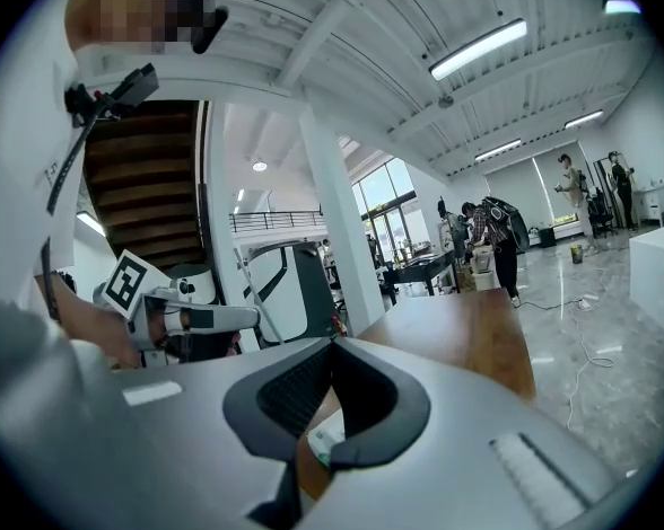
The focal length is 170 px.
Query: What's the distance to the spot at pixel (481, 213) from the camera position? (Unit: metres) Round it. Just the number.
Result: 1.63
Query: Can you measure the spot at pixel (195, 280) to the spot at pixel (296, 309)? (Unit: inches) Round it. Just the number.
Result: 39
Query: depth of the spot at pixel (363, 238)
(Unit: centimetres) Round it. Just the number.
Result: 136
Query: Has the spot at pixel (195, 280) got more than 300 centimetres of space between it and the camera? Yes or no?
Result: No
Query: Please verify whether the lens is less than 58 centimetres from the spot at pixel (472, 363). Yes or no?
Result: Yes
